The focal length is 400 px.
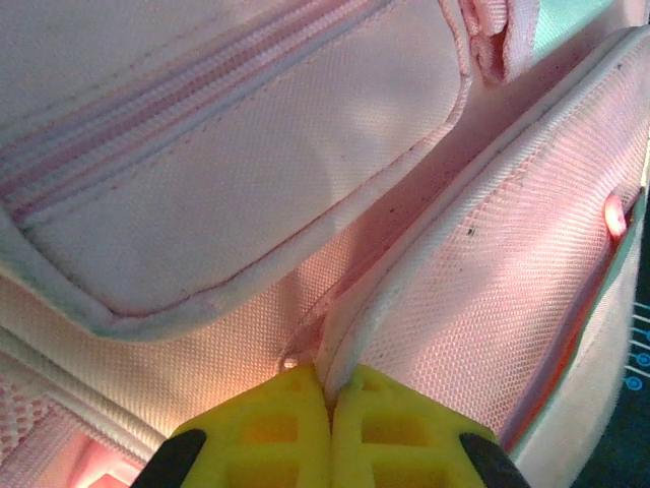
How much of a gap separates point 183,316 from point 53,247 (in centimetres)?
2.6

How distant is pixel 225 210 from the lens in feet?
0.27

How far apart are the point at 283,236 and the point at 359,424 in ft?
0.14

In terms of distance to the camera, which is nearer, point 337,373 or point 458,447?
point 458,447

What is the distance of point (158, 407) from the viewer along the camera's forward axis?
8.6 cm

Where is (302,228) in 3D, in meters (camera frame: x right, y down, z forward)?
(-0.005, -0.004, 0.092)

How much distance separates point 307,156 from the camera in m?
0.09

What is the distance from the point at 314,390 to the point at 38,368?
5.4 cm

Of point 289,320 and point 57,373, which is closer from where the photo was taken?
point 57,373

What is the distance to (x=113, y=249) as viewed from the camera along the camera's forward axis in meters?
0.07

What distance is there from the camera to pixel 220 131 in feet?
0.26

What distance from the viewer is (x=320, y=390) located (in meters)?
0.08

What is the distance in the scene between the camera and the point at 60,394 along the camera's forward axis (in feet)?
0.26

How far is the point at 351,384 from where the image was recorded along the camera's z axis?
7.9cm

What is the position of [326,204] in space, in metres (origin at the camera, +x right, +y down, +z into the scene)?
(0.000, -0.009, 0.093)

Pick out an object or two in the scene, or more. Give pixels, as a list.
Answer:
- mesh side pocket [488, 295]

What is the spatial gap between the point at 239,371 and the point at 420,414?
1.80 inches
